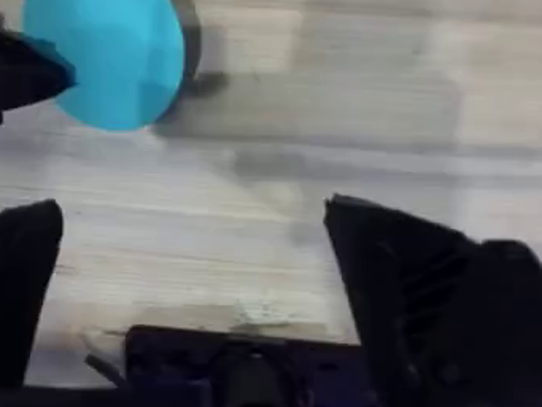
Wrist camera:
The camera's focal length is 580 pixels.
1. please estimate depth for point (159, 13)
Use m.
Approximately 0.337 m
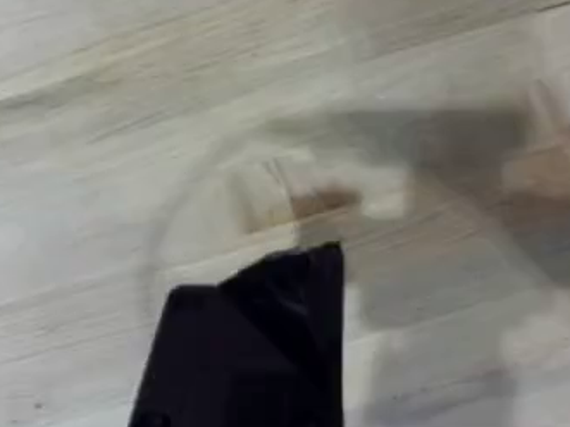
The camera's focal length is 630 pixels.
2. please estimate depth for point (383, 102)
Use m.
Approximately 0.424 m
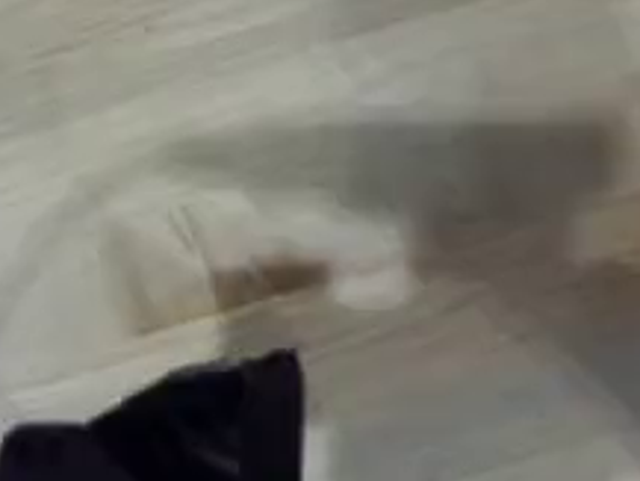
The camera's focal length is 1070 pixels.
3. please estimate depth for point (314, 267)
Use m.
Approximately 0.431 m
